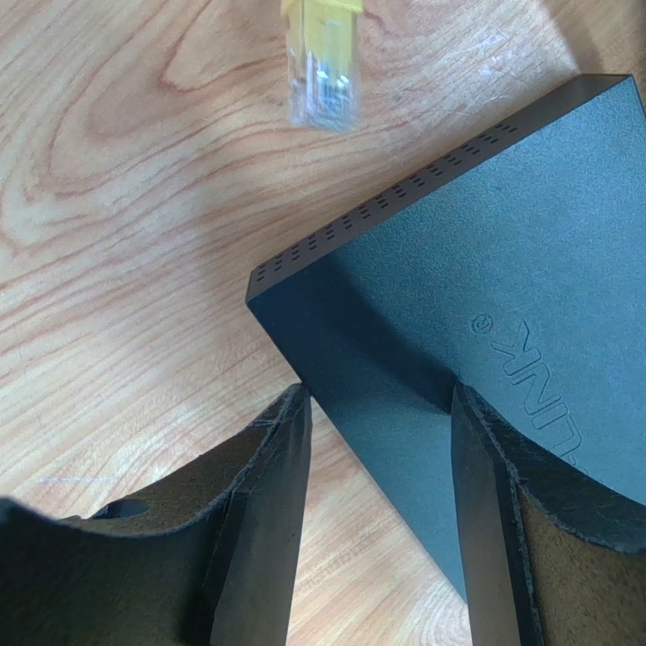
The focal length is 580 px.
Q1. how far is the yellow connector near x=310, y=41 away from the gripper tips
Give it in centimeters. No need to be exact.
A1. 9 cm from the fingertips.

